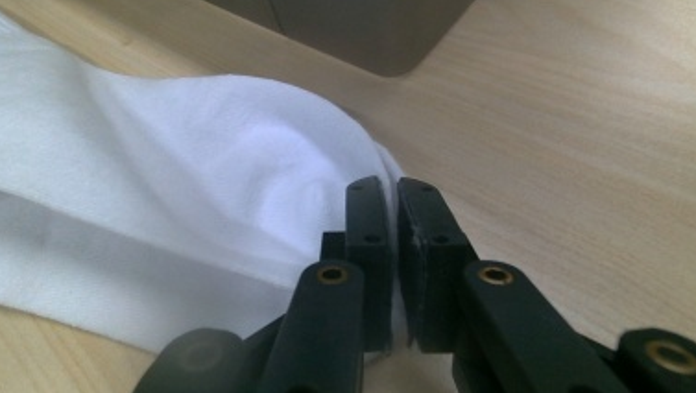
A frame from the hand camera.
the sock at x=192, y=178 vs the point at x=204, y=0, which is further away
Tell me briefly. Farther: the point at x=204, y=0
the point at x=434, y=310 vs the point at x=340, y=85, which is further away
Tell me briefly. Farther: the point at x=340, y=85
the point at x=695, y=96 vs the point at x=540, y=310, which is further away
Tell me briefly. Farther: the point at x=695, y=96
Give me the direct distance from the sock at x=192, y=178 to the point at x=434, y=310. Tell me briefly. About 8 centimeters, straight-line.
